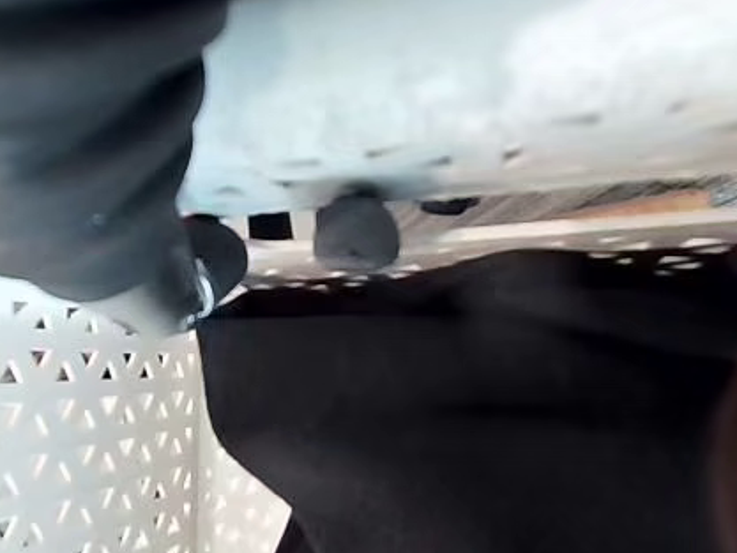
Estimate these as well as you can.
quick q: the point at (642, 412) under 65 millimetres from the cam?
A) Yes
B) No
B)
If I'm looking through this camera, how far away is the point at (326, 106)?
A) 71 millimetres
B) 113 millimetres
A)
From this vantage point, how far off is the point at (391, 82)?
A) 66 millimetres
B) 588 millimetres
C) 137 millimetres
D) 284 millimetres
A)
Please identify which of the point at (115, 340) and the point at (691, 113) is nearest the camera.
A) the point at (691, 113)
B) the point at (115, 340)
A)
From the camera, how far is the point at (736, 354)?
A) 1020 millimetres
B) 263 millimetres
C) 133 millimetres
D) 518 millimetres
C)
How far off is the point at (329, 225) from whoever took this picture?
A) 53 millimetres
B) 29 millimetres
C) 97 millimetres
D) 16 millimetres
C)
